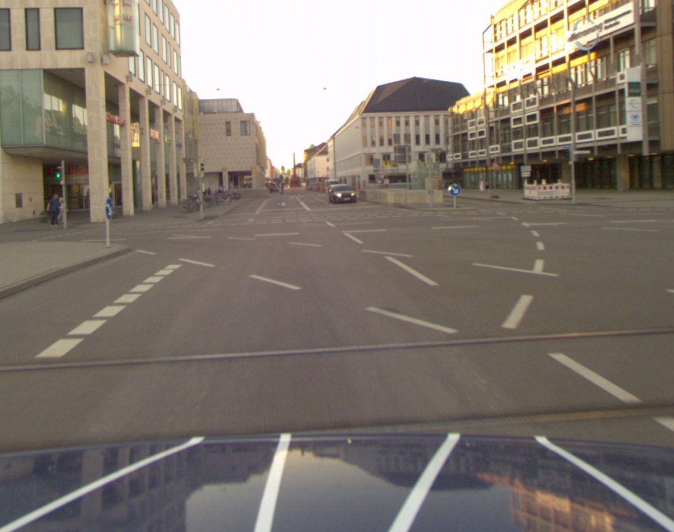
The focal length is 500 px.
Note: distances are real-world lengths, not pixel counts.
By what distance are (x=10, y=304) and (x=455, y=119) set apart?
72.4m

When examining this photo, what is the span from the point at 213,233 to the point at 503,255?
11.3m

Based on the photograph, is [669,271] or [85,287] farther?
[669,271]

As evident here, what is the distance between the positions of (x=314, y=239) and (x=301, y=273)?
6.67m

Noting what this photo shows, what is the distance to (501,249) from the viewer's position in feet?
39.4

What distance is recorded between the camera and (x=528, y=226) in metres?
17.0

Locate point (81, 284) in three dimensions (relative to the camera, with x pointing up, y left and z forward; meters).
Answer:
(-0.31, 4.56, 8.53)

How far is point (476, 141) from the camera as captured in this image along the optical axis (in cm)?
7361

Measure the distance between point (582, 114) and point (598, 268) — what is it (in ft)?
141

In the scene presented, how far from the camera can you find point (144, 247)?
47.8 ft

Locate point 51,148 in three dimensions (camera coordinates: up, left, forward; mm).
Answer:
(7137, 17556, 28001)

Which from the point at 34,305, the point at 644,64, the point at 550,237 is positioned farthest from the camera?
the point at 644,64

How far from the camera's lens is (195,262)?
437 inches

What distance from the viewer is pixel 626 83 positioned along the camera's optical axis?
122ft

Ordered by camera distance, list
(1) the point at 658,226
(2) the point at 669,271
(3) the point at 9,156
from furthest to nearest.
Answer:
(3) the point at 9,156, (1) the point at 658,226, (2) the point at 669,271

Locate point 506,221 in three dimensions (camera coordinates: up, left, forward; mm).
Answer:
(1792, -6150, 19245)

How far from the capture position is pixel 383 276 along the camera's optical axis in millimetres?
8916

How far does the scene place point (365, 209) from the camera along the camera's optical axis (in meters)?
28.4

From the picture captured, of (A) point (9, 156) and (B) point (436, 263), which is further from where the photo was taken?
(A) point (9, 156)

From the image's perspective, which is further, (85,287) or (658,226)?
(658,226)

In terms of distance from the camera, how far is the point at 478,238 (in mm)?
14115

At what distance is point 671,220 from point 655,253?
29.5ft

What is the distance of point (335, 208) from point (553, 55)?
91.6ft
